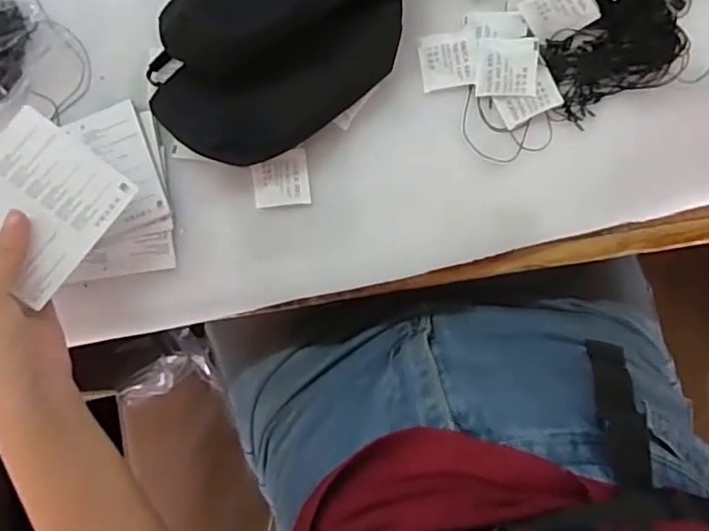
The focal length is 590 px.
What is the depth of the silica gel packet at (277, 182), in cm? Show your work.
Edge pixels: (295, 148), (302, 206)
Actual size ≈ 4.3 cm
Size in the image = √((302 − 295)² + (206 − 148)²) = 58 px
Depth = focal length × actual size ÷ size in the image = 590 × 4.3 ÷ 58 = 43.7 cm
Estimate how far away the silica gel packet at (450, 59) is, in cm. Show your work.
Edge pixels: (446, 33), (446, 90)
Actual size ≈ 4.0 cm
Size in the image = 90 − 33 = 57 px
Depth = focal length × actual size ÷ size in the image = 590 × 4.0 ÷ 57 = 41.4 cm
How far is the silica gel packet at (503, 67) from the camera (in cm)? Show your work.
Edge pixels: (475, 67), (538, 67)
Actual size ≈ 4.4 cm
Size in the image = 538 − 475 = 63 px
Depth = focal length × actual size ÷ size in the image = 590 × 4.4 ÷ 63 = 41.2 cm
